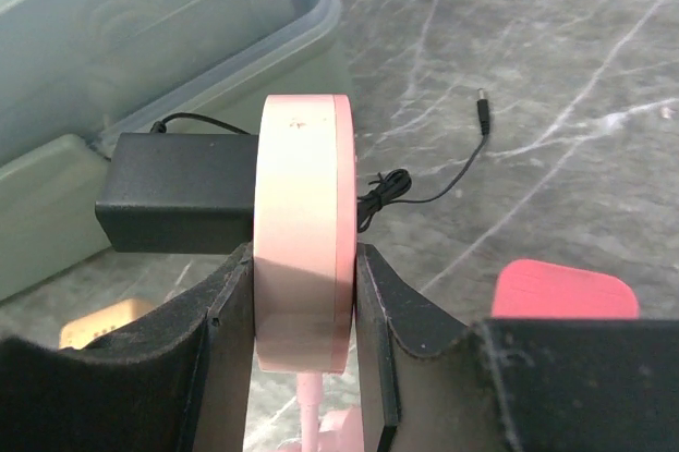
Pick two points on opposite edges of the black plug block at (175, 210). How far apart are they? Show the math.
Real size: about 3.9 cm
Edges: (174, 253), (177, 133)
Size in pixels = sqrt((177 - 174)^2 + (253 - 133)^2) = 120 px
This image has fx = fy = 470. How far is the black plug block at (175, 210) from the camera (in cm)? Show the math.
Distance from the camera = focal length * real size / size in pixels = 470 * 3.9 / 120 = 15.3 cm
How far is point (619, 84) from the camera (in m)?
0.32
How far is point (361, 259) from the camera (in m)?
0.13
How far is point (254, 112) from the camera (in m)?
0.31
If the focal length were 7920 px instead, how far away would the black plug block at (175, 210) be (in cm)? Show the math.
Distance from the camera = focal length * real size / size in pixels = 7920 * 3.9 / 120 = 257.4 cm
